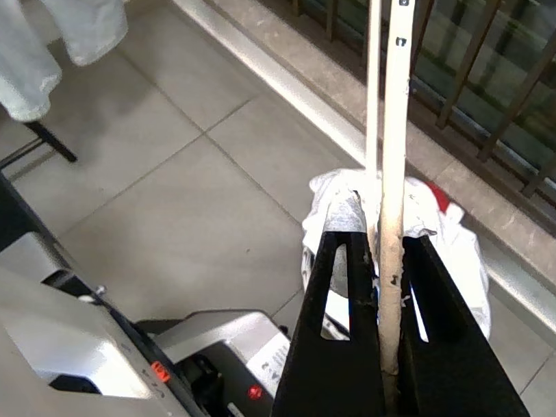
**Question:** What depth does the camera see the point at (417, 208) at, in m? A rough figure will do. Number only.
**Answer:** 0.88

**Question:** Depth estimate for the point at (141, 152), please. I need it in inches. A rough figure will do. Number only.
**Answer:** 59

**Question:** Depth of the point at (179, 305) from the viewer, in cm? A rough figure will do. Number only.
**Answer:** 127

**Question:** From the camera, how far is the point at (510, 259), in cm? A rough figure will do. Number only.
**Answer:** 102

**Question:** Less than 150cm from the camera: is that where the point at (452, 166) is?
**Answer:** Yes.

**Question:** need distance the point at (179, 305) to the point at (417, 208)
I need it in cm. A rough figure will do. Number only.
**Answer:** 72

